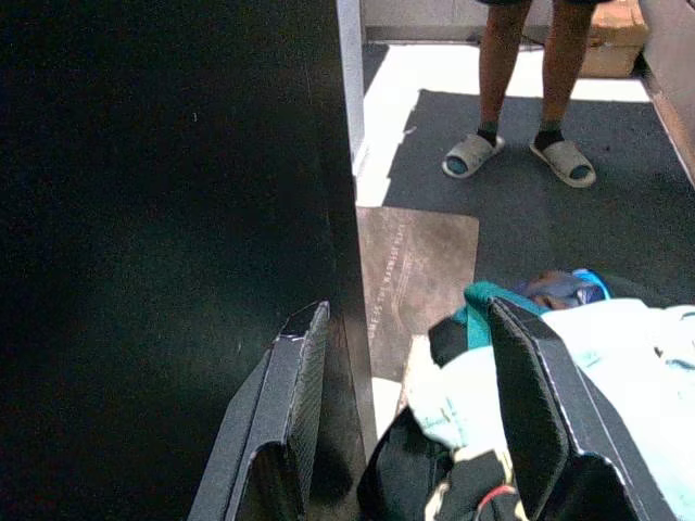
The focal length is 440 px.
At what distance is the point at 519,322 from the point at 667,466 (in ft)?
0.707

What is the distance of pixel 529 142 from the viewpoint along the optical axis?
51.92 inches

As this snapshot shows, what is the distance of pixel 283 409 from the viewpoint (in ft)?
0.241

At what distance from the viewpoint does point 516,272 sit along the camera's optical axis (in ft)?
3.265

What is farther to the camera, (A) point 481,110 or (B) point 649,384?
(A) point 481,110

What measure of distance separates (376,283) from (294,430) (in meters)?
0.936

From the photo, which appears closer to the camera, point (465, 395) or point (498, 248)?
point (465, 395)

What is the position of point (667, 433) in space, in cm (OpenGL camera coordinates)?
(17.5, -9.6, -24.3)

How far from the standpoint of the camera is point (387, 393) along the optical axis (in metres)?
0.847

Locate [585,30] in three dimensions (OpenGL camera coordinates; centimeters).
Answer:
(55.9, 54.5, -104.4)

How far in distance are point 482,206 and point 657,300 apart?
32.16 inches

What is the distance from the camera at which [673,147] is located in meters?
1.253

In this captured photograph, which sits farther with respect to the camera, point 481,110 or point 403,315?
point 481,110

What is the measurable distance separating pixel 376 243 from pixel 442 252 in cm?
16.1

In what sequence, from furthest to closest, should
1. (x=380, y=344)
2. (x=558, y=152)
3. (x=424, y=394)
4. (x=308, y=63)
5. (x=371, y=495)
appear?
(x=558, y=152) → (x=380, y=344) → (x=371, y=495) → (x=424, y=394) → (x=308, y=63)

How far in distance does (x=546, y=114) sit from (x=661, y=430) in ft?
3.725

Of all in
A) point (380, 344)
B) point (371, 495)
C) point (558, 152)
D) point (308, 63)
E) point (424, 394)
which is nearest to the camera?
point (308, 63)

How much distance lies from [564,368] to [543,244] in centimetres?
105.2

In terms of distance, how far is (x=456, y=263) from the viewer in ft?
3.370

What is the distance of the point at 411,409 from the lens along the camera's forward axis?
0.306 m

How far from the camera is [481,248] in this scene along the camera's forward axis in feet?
3.451

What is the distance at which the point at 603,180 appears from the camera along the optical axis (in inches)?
46.56

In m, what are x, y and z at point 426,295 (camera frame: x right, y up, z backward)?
(0.166, -0.080, -0.975)
